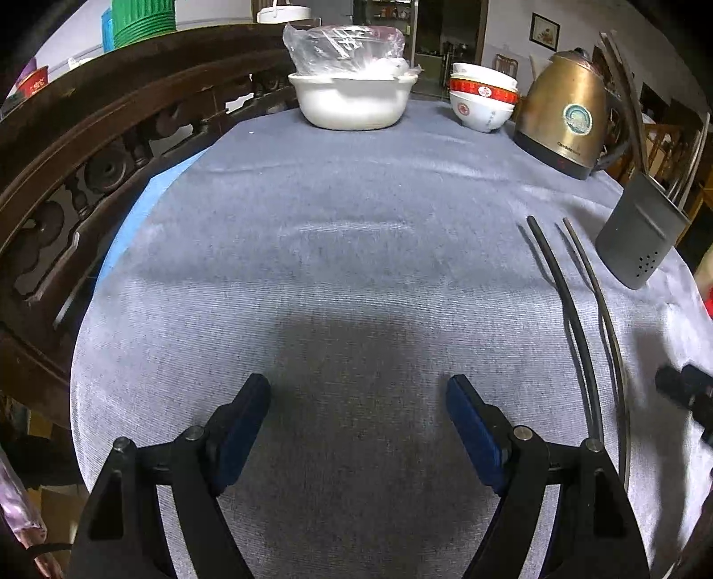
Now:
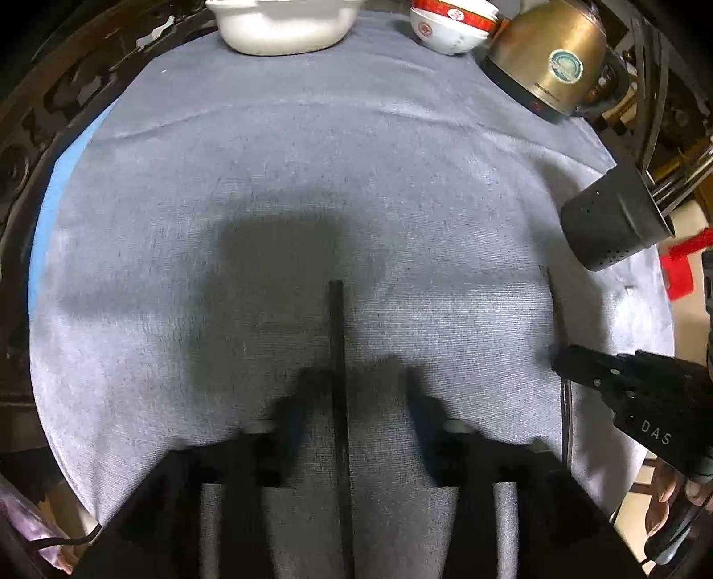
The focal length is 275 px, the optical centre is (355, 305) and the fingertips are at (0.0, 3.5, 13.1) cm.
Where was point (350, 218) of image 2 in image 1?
[418, 236]
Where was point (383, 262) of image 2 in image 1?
[448, 265]
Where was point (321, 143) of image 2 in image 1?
[391, 188]
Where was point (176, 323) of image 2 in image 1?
[259, 292]
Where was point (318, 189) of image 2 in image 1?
[391, 217]
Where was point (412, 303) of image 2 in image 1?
[476, 292]
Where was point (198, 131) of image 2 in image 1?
[288, 174]
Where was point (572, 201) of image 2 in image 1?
[603, 229]
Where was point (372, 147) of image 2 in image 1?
[432, 193]
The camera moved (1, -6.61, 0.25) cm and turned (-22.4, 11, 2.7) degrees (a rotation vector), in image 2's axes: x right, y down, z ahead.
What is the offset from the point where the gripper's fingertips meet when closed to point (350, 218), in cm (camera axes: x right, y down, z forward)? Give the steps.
In image 1: (418, 236)
Lens distortion: small
Without the rotation = (418, 236) rotated by (22.4, -11, -2.7) degrees = (364, 103)
Disparity in y = 103 - 218 = -115 px
Pixels from centre = 103 - 305 = -202 px
Depth = (focal length · move down - pixels from centre · move ahead) / disparity = (275 · (-6.61) - (-202) · 0.25) / (-115) = (-1817.75 - (-50.5)) / (-115) = -1767.25 / (-115) = 15.4 cm
Right of the camera = (x - centre x) · depth / focal length = (350 - 355) · 15.4 / 275 = -0.3 cm
Down from the camera = (y - centre y) · depth / focal length = (218 - 305) · 15.4 / 275 = -4.9 cm
Offset = (right, down, depth) - fingertips = (-0.3, -4.9, 15.4) - (0.0, 3.5, 13.1) = (-0.3, -8.4, 2.3) cm
Between the fingers? no
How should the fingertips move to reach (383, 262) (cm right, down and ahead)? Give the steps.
In image 1: (448, 265)
Lens distortion: small
Without the rotation = (448, 265) rotated by (22.4, -11, -2.7) degrees = (396, 143)
Disparity in y = 143 - 262 = -119 px
Pixels from centre = 143 - 305 = -162 px
Depth = (focal length · move down - pixels from centre · move ahead) / disparity = (275 · (-6.61) - (-162) · 0.25) / (-119) = (-1817.75 - (-40.5)) / (-119) = -1777.25 / (-119) = 14.9 cm
Right of the camera = (x - centre x) · depth / focal length = (383 - 355) · 14.9 / 275 = 1.5 cm
Down from the camera = (y - centre y) · depth / focal length = (262 - 305) · 14.9 / 275 = -2.3 cm
Offset = (right, down, depth) - fingertips = (1.5, -2.3, 14.9) - (0.0, 3.5, 13.1) = (1.5, -5.8, 1.8) cm
Between the fingers? no
